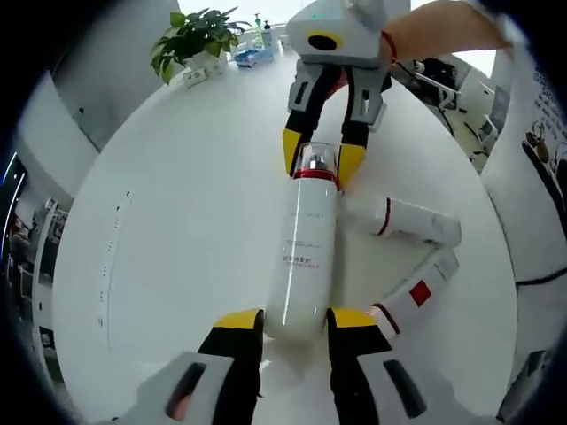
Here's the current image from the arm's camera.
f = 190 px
Prompt: In the real world, how wide is the white bottle at (298, 301)? (in cm) Answer in a sentence.
Response: I'd say 3.5 cm.

Prompt: So how far away from us is the white bottle at (298, 301) in this picture? (in cm) Tell me briefly.
Response: Estimated at 10.4 cm.

